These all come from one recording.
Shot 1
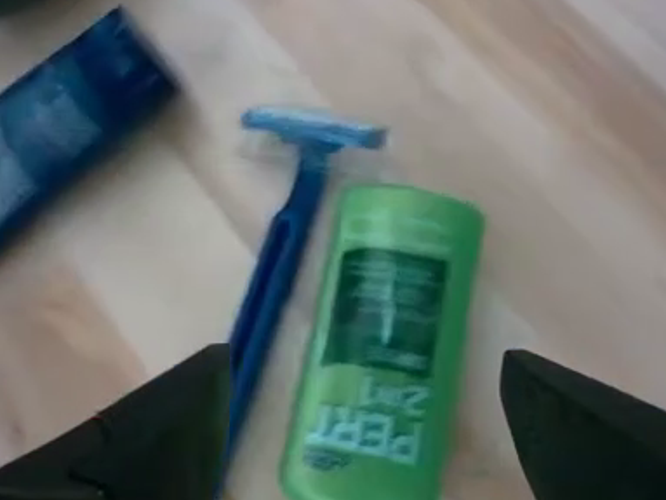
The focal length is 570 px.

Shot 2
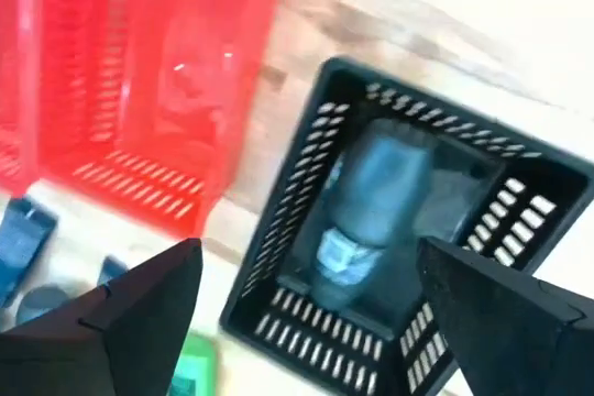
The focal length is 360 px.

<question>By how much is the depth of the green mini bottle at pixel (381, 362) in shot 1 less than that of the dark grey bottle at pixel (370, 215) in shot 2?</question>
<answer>1.5 in</answer>
